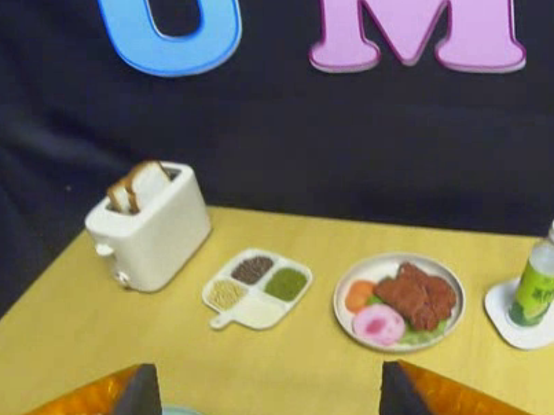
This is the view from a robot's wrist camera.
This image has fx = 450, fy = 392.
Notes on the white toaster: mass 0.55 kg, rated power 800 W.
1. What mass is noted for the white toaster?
The white toaster's noted mass is 0.55 kg.
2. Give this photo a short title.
Toaster and food on a table
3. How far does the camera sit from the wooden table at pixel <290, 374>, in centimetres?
approximately 60.2 centimetres
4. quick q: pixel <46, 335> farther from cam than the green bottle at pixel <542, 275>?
yep
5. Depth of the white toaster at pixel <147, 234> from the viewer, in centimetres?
approximately 73.0 centimetres
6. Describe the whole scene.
A tan table stands in front of a dark backdrop with large blue and pink letters on it. On the table are a white toaster holding bread, a small divided dish with different fillings, a plate of food and a bottle with a green label. Orange and black gripper fingers reach in from the bottom of the view.
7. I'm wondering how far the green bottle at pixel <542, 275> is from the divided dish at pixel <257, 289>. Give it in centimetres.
approximately 45.0 centimetres
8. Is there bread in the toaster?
Yes, there is.
